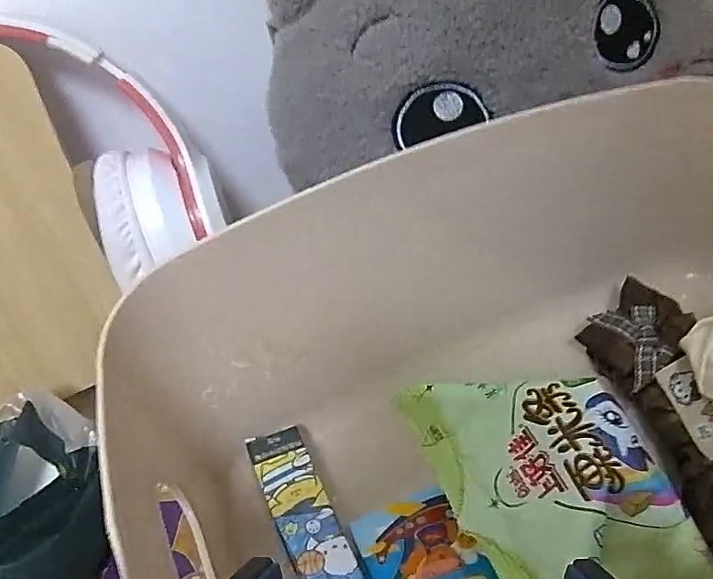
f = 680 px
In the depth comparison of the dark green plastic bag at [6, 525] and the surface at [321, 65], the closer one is the dark green plastic bag at [6, 525].
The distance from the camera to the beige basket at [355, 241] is 0.24 meters.
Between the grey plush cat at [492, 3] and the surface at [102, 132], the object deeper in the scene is the surface at [102, 132].
